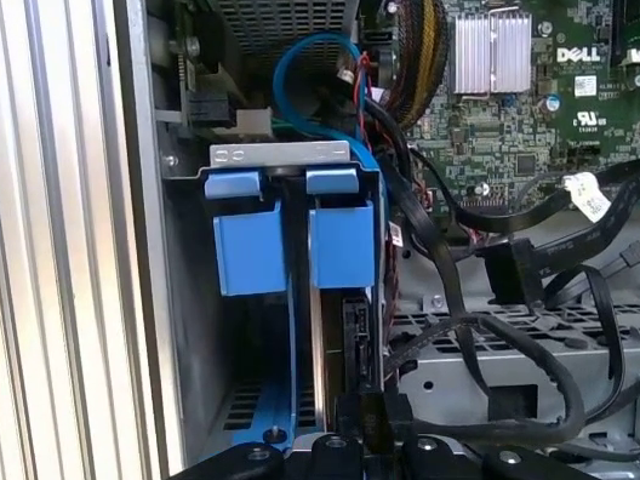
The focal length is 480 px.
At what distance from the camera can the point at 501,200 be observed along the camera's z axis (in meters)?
0.290

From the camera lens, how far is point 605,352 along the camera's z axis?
0.219 m

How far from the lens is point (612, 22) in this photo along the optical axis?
0.280m

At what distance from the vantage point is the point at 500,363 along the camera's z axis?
0.219m

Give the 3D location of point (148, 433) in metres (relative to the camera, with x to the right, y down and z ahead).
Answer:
(-0.118, 0.133, 0.325)

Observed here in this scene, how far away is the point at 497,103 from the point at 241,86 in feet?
0.506

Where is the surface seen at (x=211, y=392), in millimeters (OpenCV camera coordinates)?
(-47, 66, 205)

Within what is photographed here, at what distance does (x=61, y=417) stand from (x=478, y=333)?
281 millimetres

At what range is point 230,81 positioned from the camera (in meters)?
0.203

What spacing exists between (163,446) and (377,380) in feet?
0.246

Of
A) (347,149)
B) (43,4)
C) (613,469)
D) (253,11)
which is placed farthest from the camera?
(43,4)

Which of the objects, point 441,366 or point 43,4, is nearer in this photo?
point 441,366

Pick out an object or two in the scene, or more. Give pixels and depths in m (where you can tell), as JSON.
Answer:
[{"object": "disk", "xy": [343, 333], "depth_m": 0.164}, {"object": "black wire plug", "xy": [376, 409]}]

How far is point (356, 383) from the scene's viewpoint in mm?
166

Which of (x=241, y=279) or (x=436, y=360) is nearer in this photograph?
(x=241, y=279)

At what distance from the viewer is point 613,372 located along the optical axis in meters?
0.214

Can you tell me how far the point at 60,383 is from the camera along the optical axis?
1.053ft

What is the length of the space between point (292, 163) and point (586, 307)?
22.4cm
